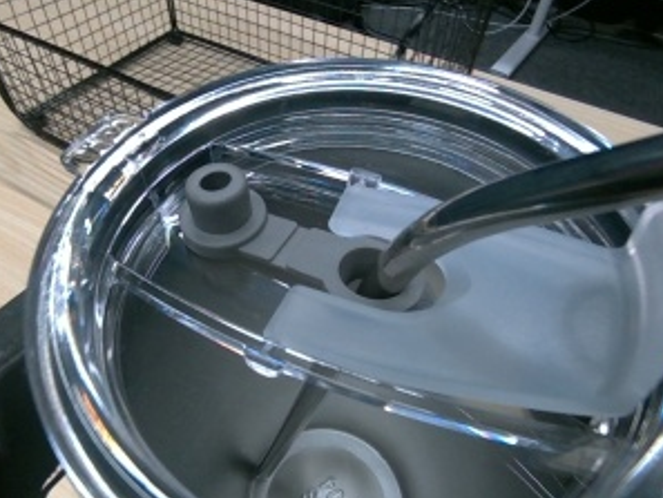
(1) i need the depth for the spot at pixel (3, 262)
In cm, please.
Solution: 31.1 centimetres
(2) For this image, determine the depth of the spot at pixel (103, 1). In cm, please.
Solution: 56.3 centimetres
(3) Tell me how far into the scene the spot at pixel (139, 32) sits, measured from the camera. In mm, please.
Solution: 519 millimetres
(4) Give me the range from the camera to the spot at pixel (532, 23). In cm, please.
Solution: 186.1 centimetres
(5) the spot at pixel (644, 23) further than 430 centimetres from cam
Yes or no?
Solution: No
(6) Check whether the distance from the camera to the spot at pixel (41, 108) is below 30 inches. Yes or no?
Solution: Yes
